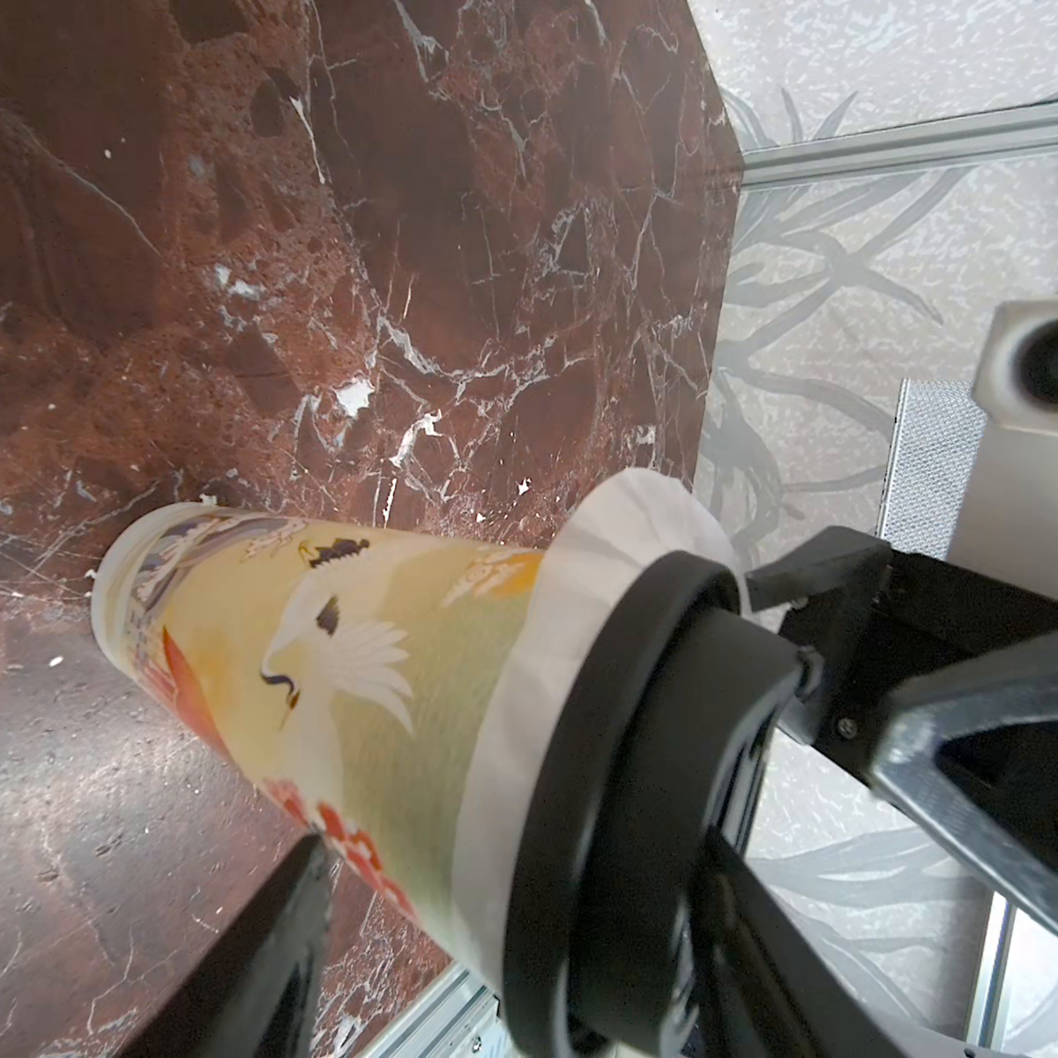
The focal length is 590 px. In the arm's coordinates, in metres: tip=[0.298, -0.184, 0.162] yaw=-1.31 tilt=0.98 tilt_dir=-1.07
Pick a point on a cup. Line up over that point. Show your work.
Cup: pixel (348, 659)
Where the gripper would land: (204, 699)
Gap right in the image ~ 0.000 m
Gap up in the image ~ 0.025 m
Image right, in the arm's axes = (cos(yaw), sin(yaw)) = (cos(-1.31), sin(-1.31)) = (0.258, -0.966)
Image up, in the arm's axes = (-sin(yaw), cos(yaw)) = (0.966, 0.258)
Move = gap right * image right + gap up * image up = 0.000 * (0.258, -0.966) + 0.025 * (0.966, 0.258) = (0.024, 0.006) m
Target = tip + move = (0.298, -0.184) + (0.024, 0.006) = (0.322, -0.178) m
Distance to move = sqrt(0.024**2 + 0.006**2) = 0.025 m
Lined up before moving (within 0.02 m)? 0.025 >= 0.02, so no
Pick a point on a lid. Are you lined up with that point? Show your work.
Lid: pixel (641, 733)
Where the gripper would land: (204, 699)
Gap right in the image ~ 0.006 m
Gap up in the image ~ 0.027 m, after correcting for the viewing angle (in raw pixels, the point is below the landing spot)
Image right, in the arm's axes = (cos(yaw), sin(yaw)) = (cos(-1.31), sin(-1.31)) = (0.258, -0.966)
Image up, in the arm's axes = (-sin(yaw), cos(yaw)) = (0.966, 0.258)
Move = gap right * image right + gap up * image up = 0.006 * (0.258, -0.966) + 0.027 * (0.966, 0.258) = (0.028, 0.001) m
Target = tip + move = (0.298, -0.184) + (0.028, 0.001) = (0.326, -0.183) m
Distance to move = sqrt(0.028**2 + 0.001**2) = 0.028 m
Lined up (within 0.02 m)? 0.028 >= 0.02, so no
